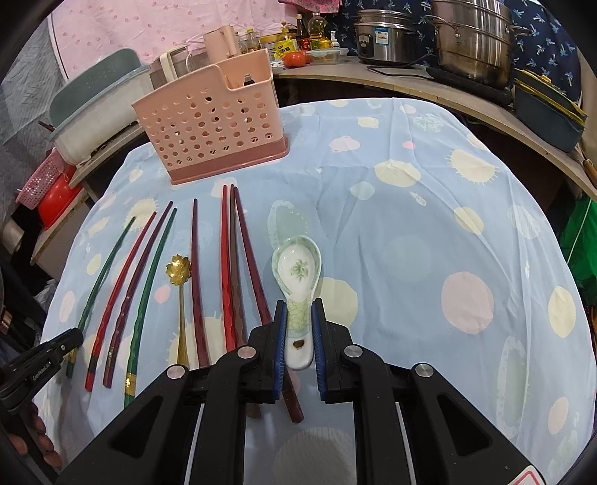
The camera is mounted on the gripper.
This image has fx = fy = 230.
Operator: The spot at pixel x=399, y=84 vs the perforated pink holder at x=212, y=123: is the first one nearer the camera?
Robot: No.
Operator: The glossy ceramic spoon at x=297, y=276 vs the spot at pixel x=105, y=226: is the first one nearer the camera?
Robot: Yes.
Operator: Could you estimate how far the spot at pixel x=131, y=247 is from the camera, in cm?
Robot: 23.3 cm.
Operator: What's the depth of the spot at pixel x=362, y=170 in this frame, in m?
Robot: 0.234 m.
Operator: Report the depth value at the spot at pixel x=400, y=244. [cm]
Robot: 17.1 cm.
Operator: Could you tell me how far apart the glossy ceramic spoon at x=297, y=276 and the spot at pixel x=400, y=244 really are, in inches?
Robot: 3.3 in.
